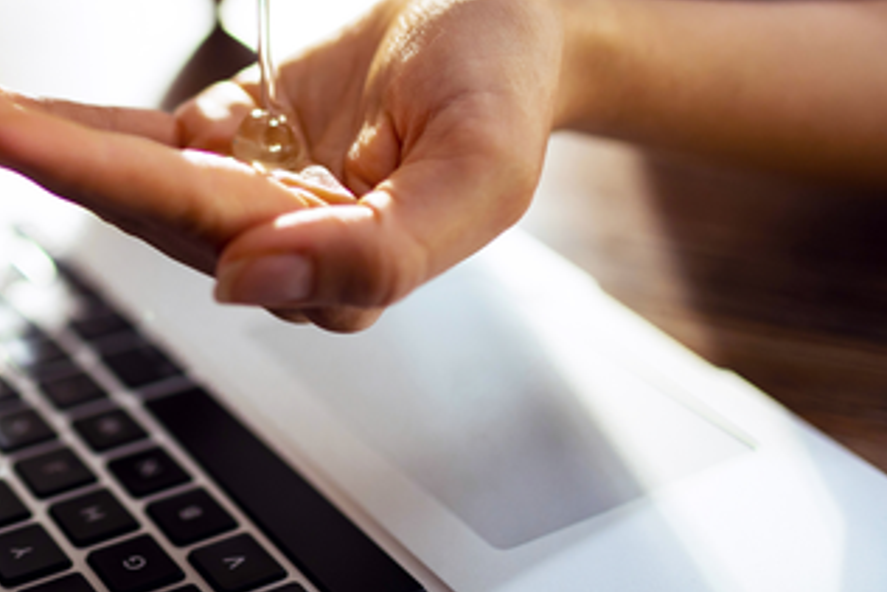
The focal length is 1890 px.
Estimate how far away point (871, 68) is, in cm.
48.3
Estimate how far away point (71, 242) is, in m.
0.432
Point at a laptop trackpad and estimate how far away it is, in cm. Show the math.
Position in the image: (501, 411)
Edges: (254, 332), (748, 450)
Size in the image = sqrt((748 - 254)^2 + (450 - 332)^2) = 508 px
Real size: about 9.9 cm
Distance = focal length * real size / size in the image = 1890 * 9.9 / 508 = 36.8 cm
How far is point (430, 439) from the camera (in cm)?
36.2
